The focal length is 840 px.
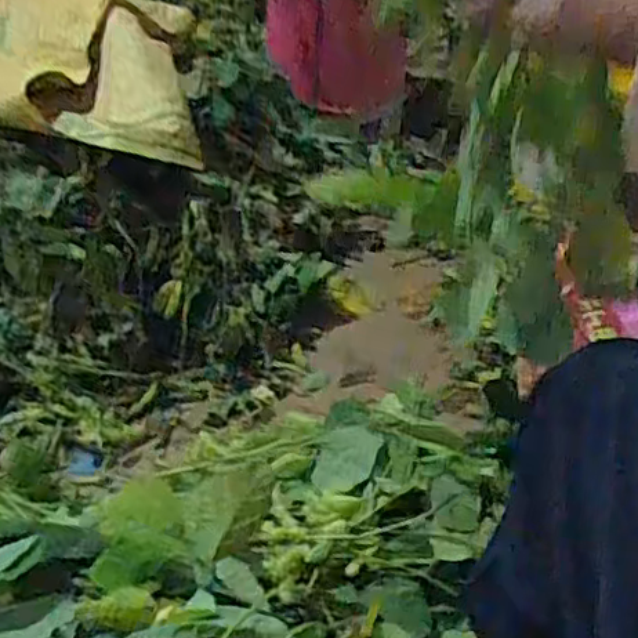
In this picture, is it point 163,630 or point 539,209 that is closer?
point 163,630

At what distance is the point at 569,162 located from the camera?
57.8 centimetres

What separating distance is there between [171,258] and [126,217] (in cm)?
7.6

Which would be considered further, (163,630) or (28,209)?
(28,209)

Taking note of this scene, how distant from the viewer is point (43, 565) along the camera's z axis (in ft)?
1.401

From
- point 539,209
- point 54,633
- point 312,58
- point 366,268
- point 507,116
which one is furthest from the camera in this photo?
point 312,58

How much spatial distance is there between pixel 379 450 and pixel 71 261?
17.13 inches

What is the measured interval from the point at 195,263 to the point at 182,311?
0.064 m

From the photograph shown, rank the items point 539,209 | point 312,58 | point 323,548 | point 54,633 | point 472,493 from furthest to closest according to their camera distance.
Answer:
point 312,58, point 472,493, point 323,548, point 539,209, point 54,633

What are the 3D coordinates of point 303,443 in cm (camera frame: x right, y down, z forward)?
(-1.7, 13.9, 92.9)

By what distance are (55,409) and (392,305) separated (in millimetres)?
522

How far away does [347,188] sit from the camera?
1.412 meters

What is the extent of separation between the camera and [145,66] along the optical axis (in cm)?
108.3

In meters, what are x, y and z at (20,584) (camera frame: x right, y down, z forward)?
(-0.144, 0.130, 0.418)

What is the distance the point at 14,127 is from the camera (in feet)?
3.332

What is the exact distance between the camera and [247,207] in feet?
4.009

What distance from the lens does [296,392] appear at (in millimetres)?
1148

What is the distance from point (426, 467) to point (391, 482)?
0.045 m

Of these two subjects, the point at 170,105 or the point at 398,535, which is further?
the point at 170,105

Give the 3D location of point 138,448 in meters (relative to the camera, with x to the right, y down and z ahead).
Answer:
(-0.216, 0.159, 1.046)

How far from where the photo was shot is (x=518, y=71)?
513mm

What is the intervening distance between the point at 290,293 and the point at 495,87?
703 millimetres

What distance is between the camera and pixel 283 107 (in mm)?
1316
